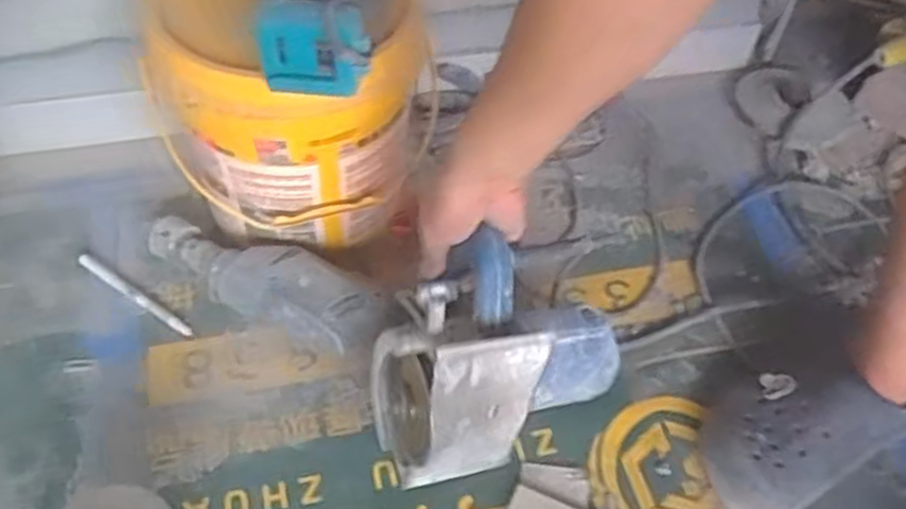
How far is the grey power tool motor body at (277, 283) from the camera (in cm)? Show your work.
Opposite edges: (150, 226), (403, 321)
True span ≈ 26.2 cm
Span in pixels = √((403 - 150)² + (321 - 226)²) = 270 px
Focal length ≈ 820 px
Depth = focal length × true span / span in pixels = 820 × 26.2 / 270 = 79.6 cm
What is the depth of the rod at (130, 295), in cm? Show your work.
Opposite edges: (78, 255), (194, 336)
True span ≈ 13.8 cm
Span in pixels = √((194 - 78)² + (336 - 255)²) = 141 px
Depth = focal length × true span / span in pixels = 820 × 13.8 / 141 = 80.3 cm
